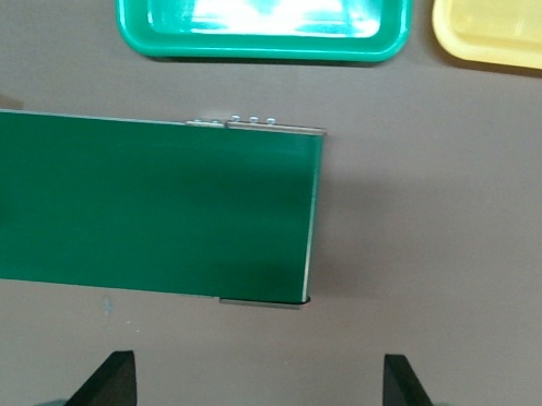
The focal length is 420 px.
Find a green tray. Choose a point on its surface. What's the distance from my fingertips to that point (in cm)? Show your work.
Where the fingertips would meet: pixel (263, 364), depth ~ 16.4 cm
Green tray: pixel (197, 209), depth ~ 35.6 cm
Ahead = object depth - fingertip depth = 35.6 - 16.4 = 19.2 cm
Right of the fingertips ~ -6.8 cm
Down from the fingertips ~ -6.2 cm
Total distance = sqrt(ahead**2 + right**2 + down**2) = sqrt(19.2**2 + (-6.8)**2 + (-6.2)**2) = 21.3 cm
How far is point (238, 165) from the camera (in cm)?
34.7
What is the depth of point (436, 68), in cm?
38.8
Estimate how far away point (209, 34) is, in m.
0.38
